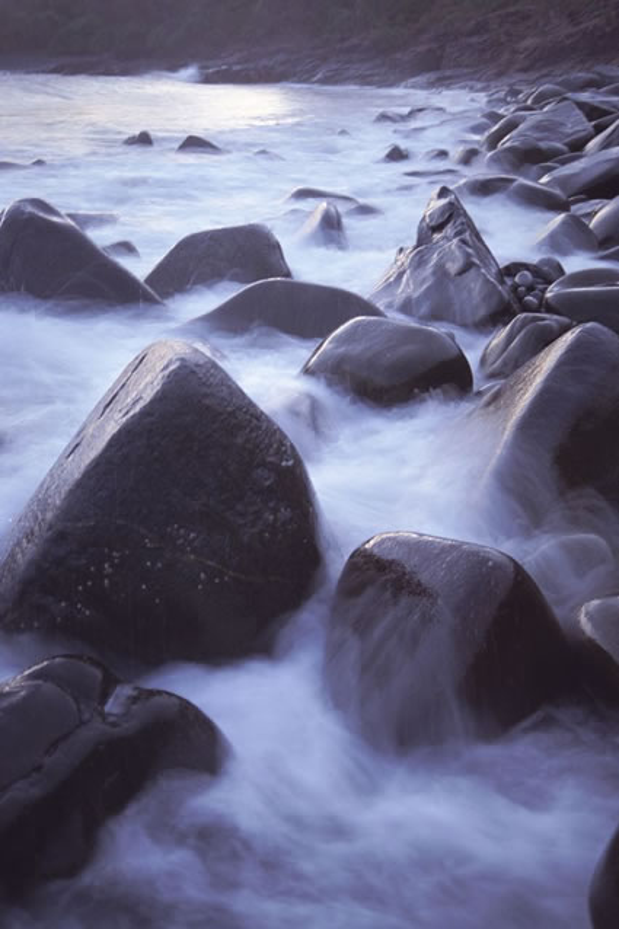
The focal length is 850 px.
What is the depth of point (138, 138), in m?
10.719
